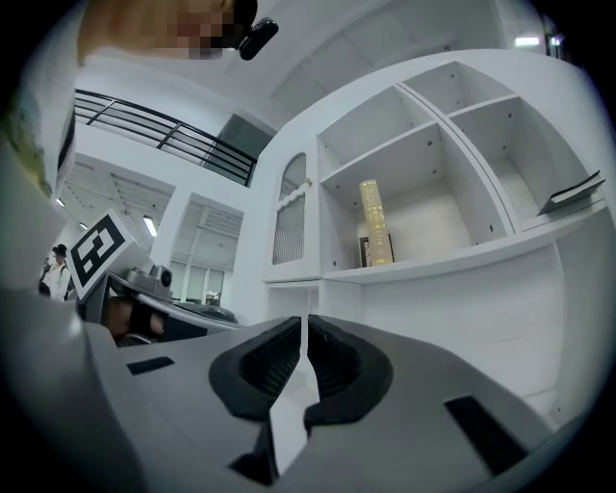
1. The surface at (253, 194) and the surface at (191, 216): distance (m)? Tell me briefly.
It comes to 1.39 m.
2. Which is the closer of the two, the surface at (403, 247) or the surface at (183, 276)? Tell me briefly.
The closer one is the surface at (403, 247).
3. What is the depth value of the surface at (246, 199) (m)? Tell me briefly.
That's 2.13 m.
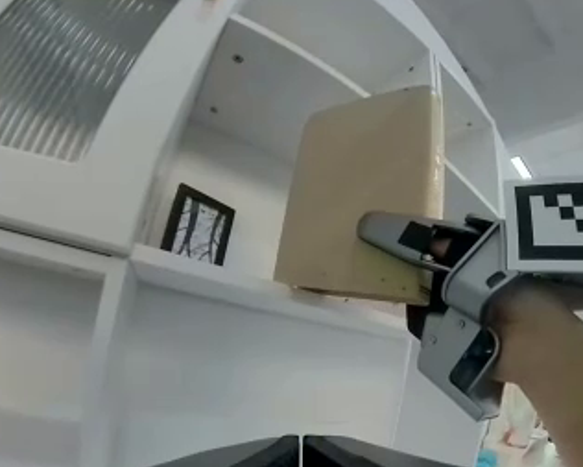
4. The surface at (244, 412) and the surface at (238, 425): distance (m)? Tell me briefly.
It comes to 0.03 m.
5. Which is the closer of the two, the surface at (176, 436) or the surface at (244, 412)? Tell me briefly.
The closer one is the surface at (176, 436).
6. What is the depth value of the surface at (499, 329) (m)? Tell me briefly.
That's 0.14 m.
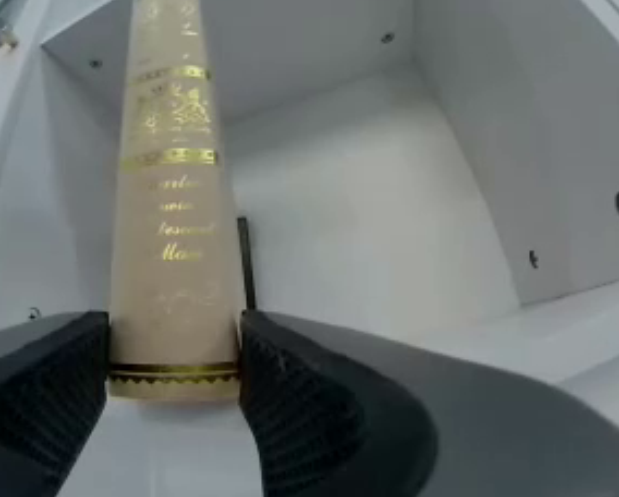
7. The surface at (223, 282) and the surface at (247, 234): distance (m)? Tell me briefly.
It comes to 0.27 m.
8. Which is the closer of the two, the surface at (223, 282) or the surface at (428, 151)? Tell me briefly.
The closer one is the surface at (223, 282).
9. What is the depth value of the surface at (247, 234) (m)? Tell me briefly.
That's 0.38 m.
